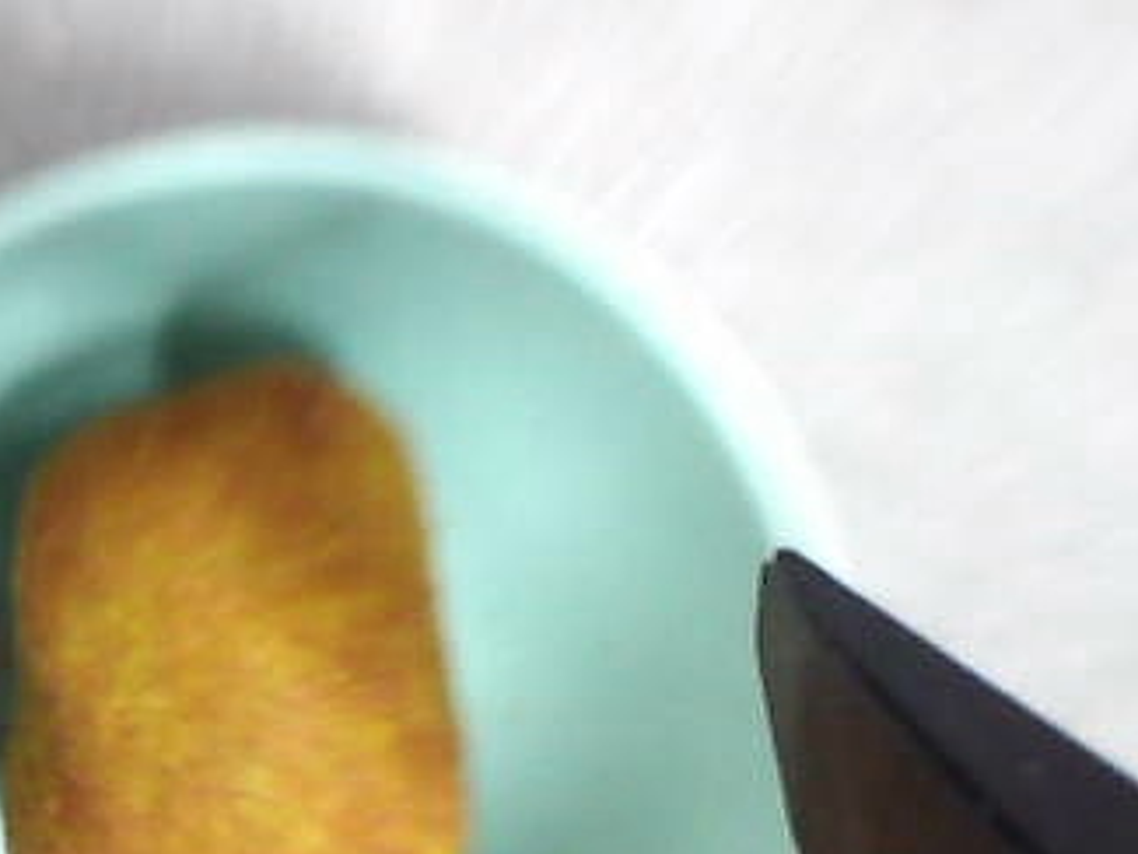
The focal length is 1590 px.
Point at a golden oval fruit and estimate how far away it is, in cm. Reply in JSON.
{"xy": [236, 677], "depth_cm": 16.2}
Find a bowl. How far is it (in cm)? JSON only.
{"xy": [625, 432], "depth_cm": 18.7}
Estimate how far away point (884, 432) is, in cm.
23.1
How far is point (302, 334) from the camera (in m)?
0.199
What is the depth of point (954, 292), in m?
0.236
